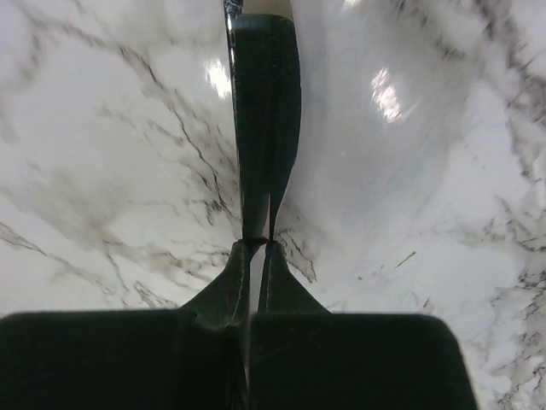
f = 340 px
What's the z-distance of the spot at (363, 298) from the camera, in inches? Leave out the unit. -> 7
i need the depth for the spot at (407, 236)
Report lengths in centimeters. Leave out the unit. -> 16
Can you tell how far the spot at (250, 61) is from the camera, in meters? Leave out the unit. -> 0.10
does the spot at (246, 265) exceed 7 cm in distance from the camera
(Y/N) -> Y
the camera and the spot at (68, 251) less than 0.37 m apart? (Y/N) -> Y
